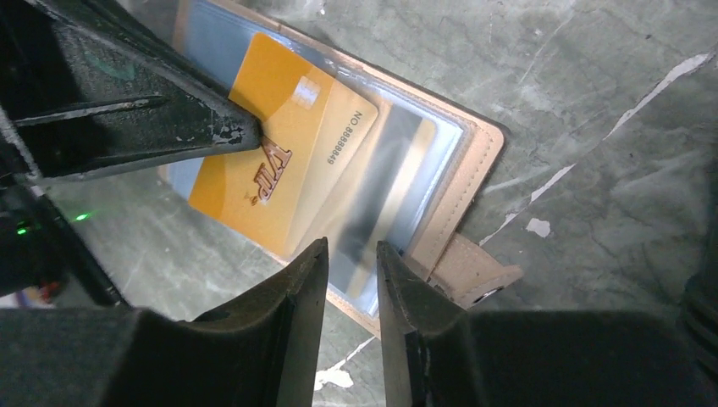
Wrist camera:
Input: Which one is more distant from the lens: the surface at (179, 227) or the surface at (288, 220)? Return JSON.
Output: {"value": "surface at (179, 227)"}
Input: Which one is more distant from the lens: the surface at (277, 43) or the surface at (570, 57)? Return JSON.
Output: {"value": "surface at (277, 43)"}
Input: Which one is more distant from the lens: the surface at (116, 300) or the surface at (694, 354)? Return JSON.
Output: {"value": "surface at (116, 300)"}
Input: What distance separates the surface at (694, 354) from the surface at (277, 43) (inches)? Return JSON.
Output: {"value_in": 6.1}
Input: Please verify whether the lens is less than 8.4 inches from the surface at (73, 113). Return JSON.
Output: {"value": true}
